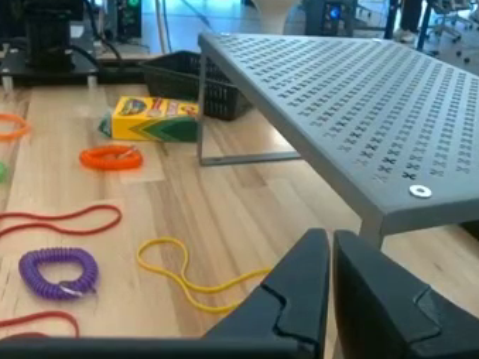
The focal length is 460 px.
Along the tool axis, the yellow Crayola box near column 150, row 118 sits beyond the tool tip by 40.8 cm.
Lining my fingers up with the yellow Crayola box takes a sideways move of 17.3 cm left.
